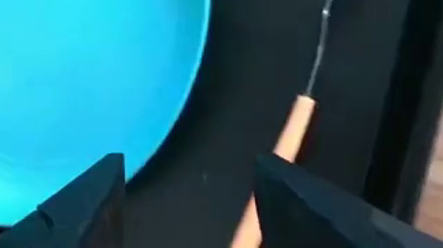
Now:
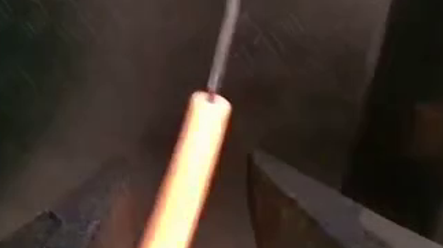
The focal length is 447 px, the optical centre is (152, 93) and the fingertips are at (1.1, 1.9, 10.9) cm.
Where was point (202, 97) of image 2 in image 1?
[304, 95]
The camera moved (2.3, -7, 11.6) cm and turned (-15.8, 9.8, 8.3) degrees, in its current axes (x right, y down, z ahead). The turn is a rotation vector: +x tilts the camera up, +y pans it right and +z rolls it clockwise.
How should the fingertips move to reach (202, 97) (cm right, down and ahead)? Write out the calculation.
Match in image 1: (304, 95)
Lens distortion: small
With the camera's turn undone = (304, 95) rotated by (15.8, -9.8, -8.3) degrees = (217, -45)
Disparity in y = -45 − 97 = -142 px
Pixels from centre = -45 − 93 = -138 px
Depth = (focal length × move down − pixels from centre × move ahead) / disparity = (447 × (-7) − (-138) × 11.6) / (-142) = (-3129 − (-1600.8)) / (-142) = -1528.2 / (-142) = 10.8 cm
Right of the camera = (x − centre x) × depth / focal length = (202 − 152) × 10.8 / 447 = 1.2 cm
Down from the camera = (y − centre y) × depth / focal length = (97 − 93) × 10.8 / 447 = 0.1 cm
From the fingertips = (right, down, depth) − fingertips = (1.2, 0.1, 10.8) − (1.1, 1.9, 10.9) = (0.1, -1.8, -0.1) cm
Would the fingertips close on that exact spot? maybe
